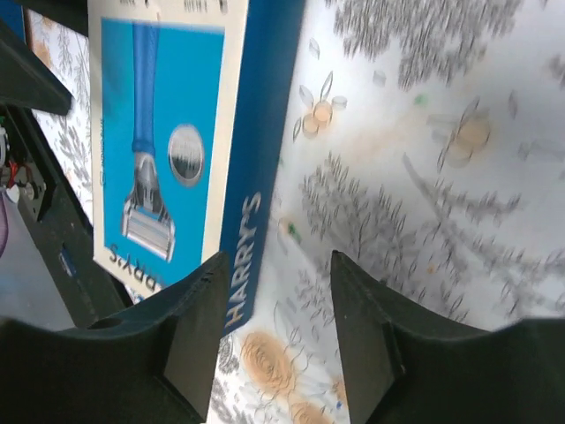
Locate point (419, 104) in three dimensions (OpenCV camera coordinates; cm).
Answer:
(5.1, -4.1, 12.8)

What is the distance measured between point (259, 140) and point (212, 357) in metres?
0.090

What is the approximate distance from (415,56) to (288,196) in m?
0.081

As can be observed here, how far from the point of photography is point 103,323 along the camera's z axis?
7.4 cm

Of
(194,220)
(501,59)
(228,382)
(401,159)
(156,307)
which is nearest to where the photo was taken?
(156,307)

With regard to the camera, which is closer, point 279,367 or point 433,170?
point 433,170

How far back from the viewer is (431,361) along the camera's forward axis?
4.8cm

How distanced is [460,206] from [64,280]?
1.315 ft

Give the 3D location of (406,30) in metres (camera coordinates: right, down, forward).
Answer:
(0.045, -0.067, 0.125)

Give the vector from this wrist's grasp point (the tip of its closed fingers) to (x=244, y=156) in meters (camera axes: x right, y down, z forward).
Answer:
(-0.015, -0.045, 0.000)

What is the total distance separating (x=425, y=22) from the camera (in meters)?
0.121

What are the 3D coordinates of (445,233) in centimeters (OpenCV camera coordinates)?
(6.2, 0.7, 13.1)

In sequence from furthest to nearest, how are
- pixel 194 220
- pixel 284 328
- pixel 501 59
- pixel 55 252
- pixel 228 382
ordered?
pixel 55 252
pixel 228 382
pixel 284 328
pixel 194 220
pixel 501 59

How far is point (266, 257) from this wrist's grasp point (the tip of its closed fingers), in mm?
41

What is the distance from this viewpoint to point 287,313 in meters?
0.188

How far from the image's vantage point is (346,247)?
0.519ft

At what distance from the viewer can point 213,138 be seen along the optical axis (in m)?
0.147

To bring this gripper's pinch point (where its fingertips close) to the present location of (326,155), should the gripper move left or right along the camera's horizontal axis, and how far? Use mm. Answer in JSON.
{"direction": "right", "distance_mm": 21}

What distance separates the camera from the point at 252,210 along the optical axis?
0.167m

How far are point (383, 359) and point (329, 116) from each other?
0.356ft

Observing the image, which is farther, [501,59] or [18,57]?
[18,57]

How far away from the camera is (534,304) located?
11.8 centimetres

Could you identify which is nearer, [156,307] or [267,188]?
[156,307]

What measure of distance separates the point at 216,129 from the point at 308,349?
0.121 metres

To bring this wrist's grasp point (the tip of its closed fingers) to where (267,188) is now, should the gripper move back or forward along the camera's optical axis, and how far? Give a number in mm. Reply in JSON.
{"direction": "forward", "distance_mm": 22}

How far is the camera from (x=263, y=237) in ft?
0.603

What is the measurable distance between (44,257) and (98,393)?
432 mm
